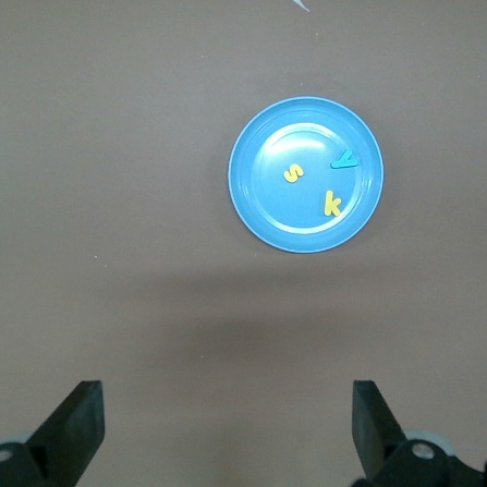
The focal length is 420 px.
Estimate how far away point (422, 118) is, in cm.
55.2
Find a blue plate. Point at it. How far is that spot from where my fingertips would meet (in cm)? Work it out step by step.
Where the fingertips would meet: pixel (229, 389), depth: about 16.4 cm
Blue plate: pixel (307, 165), depth: about 55.1 cm
Forward = object depth - fingertip depth = 55.1 - 16.4 = 38.7 cm
Right of the fingertips: about 7.8 cm
Down from the fingertips: about -14.7 cm
Distance = sqrt(forward^2 + right^2 + down^2) = sqrt(38.7^2 + 7.8^2 + (-14.7)^2) = 42.1 cm
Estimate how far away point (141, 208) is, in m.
0.565
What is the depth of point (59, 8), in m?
0.535
